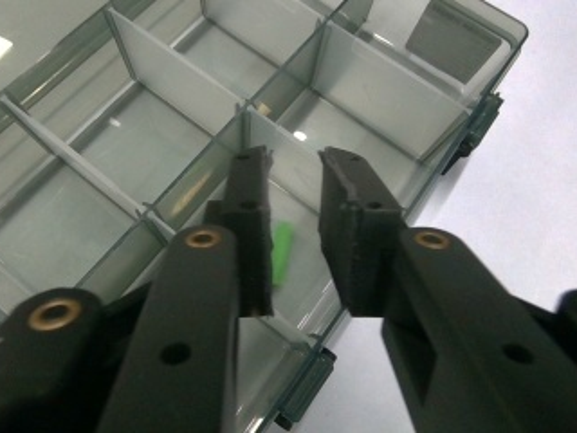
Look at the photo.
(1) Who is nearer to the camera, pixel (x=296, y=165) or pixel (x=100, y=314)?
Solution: Pixel (x=100, y=314).
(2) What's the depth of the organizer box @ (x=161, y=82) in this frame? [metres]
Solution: 0.159 m.
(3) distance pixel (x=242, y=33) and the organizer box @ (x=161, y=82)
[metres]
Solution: 0.049 m.
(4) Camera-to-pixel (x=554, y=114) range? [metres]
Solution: 0.197 m.
